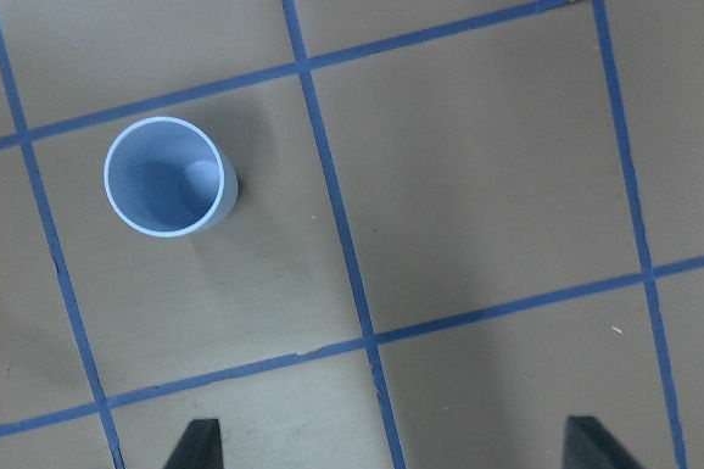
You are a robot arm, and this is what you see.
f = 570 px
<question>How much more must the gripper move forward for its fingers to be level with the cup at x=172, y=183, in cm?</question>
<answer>Looks like 33.0 cm.</answer>
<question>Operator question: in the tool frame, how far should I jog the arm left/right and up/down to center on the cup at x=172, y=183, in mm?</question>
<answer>It's 167 mm left and 61 mm up in the gripper's frame.</answer>
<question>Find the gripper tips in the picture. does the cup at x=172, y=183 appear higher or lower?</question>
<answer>In the picture, the cup at x=172, y=183 appears higher than the gripper tips.</answer>
